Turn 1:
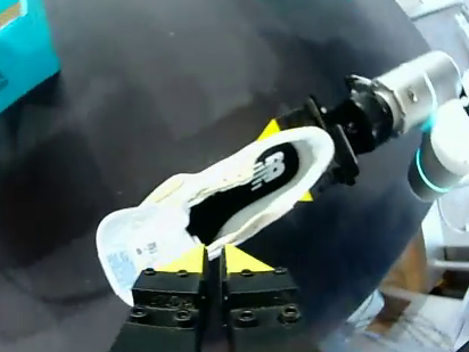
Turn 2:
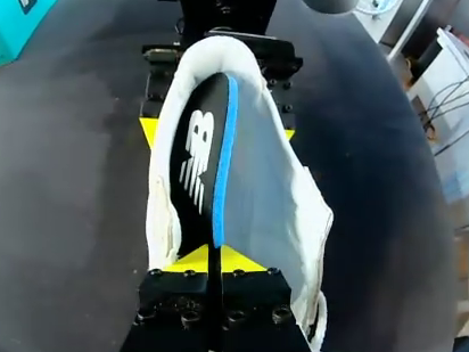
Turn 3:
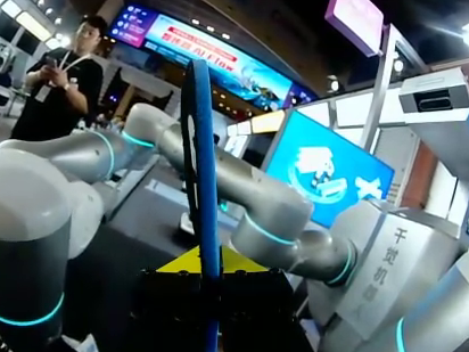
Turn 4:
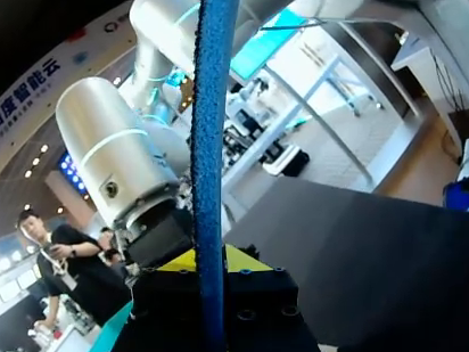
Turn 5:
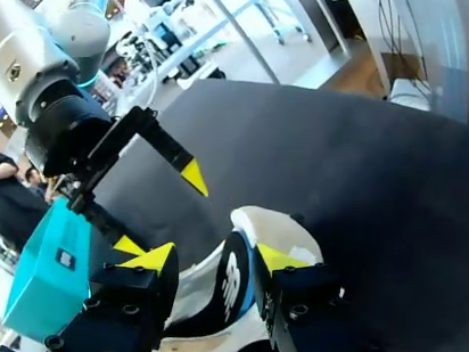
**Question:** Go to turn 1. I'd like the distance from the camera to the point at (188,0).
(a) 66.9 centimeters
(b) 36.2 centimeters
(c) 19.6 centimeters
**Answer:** b

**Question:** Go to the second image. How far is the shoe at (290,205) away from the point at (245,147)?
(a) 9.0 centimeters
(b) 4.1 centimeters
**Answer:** b

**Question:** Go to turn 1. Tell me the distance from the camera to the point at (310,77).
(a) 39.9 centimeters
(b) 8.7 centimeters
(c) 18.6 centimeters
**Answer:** a

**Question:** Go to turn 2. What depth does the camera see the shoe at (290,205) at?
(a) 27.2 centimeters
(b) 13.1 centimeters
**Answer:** b

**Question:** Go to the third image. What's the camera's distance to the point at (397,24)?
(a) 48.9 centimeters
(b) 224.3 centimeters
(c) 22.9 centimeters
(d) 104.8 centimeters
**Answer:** b

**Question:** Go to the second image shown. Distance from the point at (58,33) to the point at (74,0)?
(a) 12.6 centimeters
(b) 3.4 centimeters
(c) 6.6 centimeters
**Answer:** a

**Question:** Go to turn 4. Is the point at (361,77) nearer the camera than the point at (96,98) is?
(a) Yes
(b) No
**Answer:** b

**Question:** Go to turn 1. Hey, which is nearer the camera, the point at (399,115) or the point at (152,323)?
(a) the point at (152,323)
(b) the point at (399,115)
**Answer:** a

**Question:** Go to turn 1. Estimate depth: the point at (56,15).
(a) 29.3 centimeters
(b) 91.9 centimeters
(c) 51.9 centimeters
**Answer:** a

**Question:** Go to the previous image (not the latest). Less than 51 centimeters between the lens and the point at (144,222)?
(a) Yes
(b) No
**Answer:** a

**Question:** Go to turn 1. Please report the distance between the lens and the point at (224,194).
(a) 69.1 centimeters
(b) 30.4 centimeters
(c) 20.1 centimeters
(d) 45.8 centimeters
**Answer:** b

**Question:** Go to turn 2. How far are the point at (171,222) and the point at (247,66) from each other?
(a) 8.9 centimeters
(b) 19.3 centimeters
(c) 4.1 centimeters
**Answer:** a

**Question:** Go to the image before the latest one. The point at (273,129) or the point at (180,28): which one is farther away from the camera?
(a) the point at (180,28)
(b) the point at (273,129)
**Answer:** b

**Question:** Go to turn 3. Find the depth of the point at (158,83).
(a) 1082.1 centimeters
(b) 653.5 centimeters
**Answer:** b

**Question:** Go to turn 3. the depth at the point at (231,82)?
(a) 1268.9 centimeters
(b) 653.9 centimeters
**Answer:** b

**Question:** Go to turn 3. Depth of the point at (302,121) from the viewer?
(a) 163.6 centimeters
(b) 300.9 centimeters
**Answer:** a

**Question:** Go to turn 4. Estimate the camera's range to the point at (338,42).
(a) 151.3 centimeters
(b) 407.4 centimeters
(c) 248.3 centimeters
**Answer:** a

